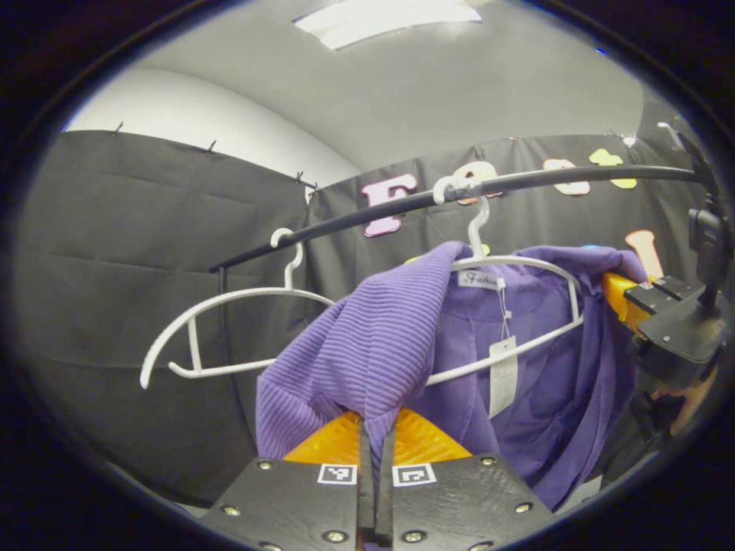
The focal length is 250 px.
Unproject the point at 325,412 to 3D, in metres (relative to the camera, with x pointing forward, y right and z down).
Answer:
(0.117, -0.024, 0.088)

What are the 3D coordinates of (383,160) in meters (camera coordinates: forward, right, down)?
(2.667, 0.188, -1.586)

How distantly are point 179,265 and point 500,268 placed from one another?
1.02 m

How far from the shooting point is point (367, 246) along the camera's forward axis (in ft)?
3.54

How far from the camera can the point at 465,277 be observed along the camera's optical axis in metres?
0.20

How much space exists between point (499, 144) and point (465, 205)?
0.44m

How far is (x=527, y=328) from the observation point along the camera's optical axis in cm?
21.3

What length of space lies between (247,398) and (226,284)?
71.0 centimetres

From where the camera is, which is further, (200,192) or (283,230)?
(200,192)

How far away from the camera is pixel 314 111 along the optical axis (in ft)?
5.91

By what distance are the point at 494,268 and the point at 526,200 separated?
827 mm

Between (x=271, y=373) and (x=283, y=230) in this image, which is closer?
(x=271, y=373)

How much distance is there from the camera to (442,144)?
231.1 cm

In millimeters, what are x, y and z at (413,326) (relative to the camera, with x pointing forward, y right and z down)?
(119, 23, 29)

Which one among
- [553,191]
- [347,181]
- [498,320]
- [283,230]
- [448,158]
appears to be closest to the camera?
[498,320]

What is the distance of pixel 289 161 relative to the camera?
174.6cm

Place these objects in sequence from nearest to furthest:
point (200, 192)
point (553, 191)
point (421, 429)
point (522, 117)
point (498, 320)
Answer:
1. point (421, 429)
2. point (498, 320)
3. point (553, 191)
4. point (200, 192)
5. point (522, 117)

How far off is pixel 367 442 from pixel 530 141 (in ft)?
4.20

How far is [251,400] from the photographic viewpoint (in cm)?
82.9

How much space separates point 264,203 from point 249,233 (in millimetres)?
221

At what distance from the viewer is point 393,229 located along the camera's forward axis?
1.04m

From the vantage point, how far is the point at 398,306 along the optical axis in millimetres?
130
